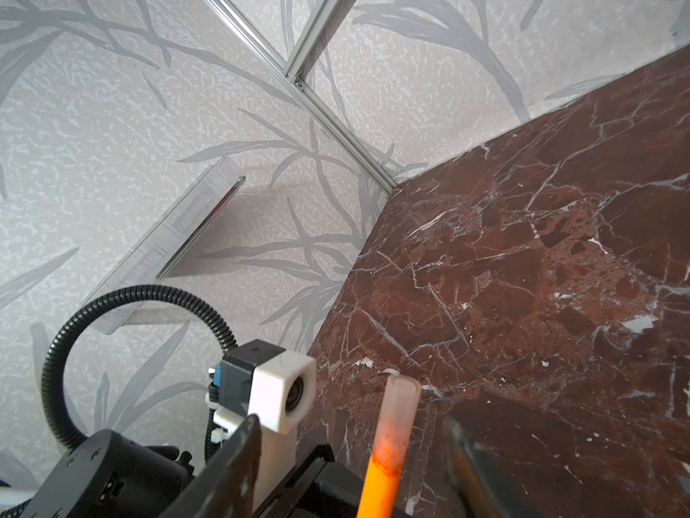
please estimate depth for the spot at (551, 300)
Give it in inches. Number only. 12.1
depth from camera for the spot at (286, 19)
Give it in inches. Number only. 25.4
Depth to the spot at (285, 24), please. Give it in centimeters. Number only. 65.4
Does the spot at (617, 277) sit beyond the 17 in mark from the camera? no
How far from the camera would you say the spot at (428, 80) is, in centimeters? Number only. 60.0
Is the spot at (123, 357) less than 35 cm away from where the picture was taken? no
